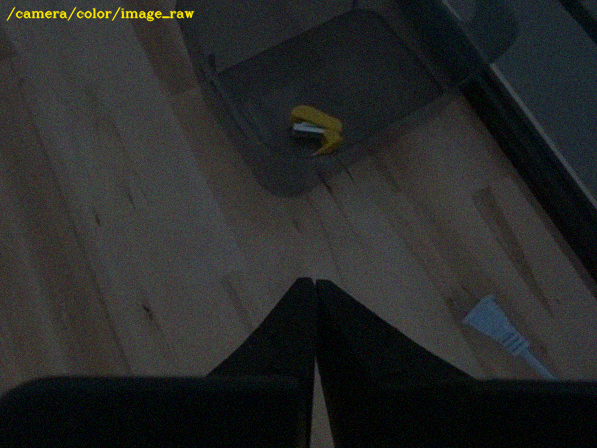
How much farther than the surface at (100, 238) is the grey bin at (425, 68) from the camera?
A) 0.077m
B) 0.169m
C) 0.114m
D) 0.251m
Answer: A
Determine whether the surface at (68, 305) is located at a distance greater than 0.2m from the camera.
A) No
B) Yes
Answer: B
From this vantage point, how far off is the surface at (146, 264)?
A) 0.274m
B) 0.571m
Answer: A
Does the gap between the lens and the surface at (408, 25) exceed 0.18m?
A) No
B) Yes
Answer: B
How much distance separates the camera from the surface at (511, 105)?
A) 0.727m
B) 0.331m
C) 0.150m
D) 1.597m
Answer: B
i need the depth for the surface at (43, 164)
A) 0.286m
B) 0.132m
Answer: A
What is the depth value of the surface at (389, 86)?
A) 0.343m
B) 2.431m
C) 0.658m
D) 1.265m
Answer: A
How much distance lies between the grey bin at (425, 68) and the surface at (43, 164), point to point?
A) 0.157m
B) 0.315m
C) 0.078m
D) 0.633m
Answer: B
